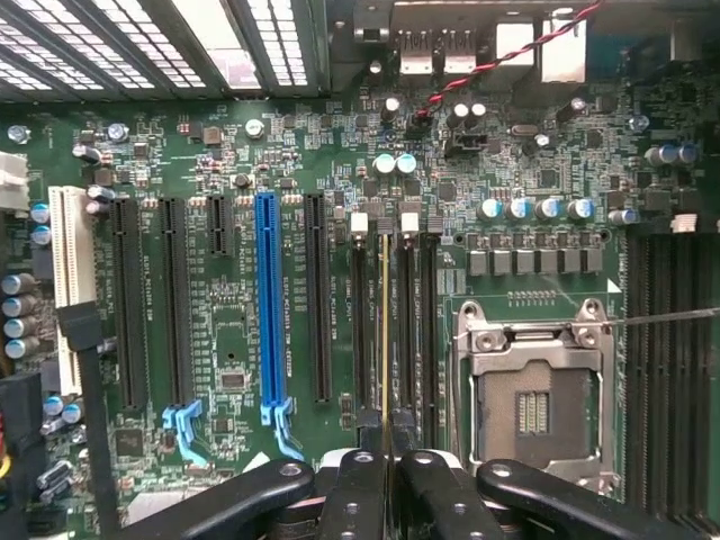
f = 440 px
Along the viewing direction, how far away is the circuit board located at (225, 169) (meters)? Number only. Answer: 0.19
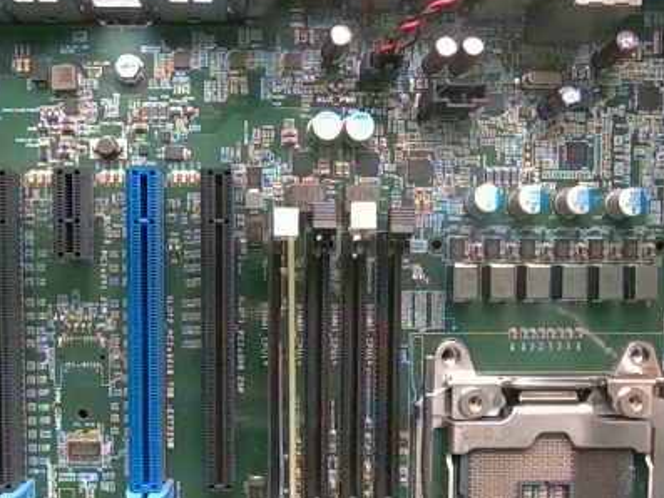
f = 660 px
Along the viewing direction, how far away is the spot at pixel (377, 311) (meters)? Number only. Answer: 0.19
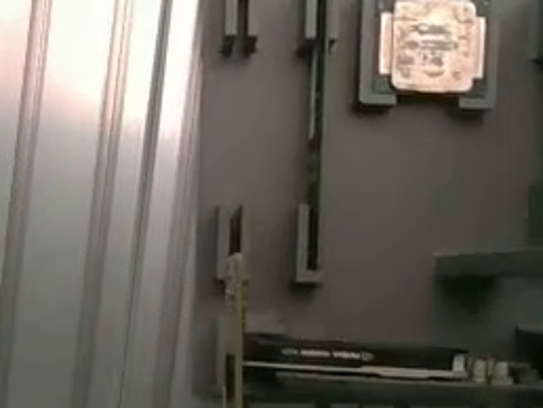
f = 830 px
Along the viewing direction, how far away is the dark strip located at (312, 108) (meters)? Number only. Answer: 0.40
